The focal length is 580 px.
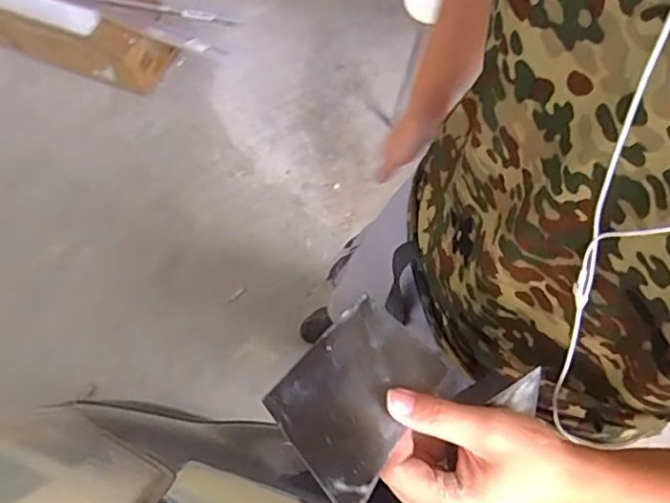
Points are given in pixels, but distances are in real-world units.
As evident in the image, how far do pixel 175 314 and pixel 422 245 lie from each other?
1043 mm

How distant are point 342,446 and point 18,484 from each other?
0.981 ft

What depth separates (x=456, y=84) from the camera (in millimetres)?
662

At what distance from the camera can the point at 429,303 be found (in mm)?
582

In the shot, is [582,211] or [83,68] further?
[83,68]

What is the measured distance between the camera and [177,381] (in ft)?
4.503

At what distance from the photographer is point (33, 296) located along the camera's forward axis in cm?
142.4

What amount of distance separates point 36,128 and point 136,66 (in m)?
0.329

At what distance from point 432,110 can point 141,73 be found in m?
1.271

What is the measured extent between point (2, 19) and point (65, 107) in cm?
25.4

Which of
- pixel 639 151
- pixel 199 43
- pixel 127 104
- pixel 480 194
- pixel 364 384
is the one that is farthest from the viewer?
pixel 127 104

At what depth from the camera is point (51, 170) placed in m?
1.628

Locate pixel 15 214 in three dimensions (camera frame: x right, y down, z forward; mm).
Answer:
(-881, -101, 1653)

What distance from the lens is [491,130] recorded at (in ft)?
1.136

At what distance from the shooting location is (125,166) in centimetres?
161.8

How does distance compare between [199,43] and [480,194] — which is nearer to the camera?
[480,194]

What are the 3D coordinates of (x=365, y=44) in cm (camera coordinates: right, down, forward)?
(9.5, -64.2, 182.4)

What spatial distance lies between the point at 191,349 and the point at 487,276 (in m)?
1.133

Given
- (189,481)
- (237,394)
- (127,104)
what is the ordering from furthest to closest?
(127,104) → (237,394) → (189,481)

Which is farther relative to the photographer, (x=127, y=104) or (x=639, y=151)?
(x=127, y=104)

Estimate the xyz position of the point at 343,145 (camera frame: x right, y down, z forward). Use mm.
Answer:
(24, -299, 1654)

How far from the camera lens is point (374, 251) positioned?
0.759m

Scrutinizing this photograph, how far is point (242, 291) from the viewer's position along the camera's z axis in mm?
1483
